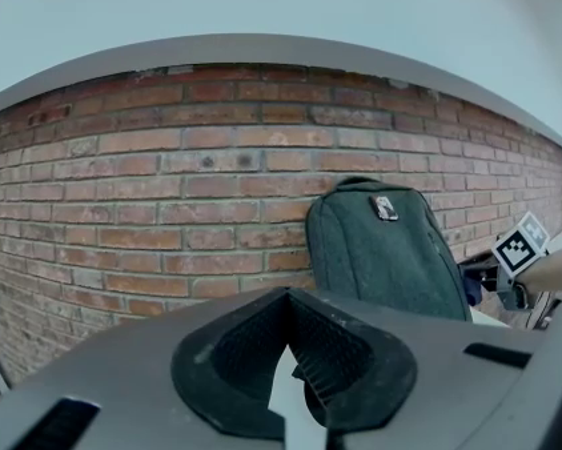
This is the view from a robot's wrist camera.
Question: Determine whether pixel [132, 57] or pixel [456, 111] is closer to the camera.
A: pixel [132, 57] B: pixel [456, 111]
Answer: A

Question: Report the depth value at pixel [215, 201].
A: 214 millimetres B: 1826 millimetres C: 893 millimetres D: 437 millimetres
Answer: D

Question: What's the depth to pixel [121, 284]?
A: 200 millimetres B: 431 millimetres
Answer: B

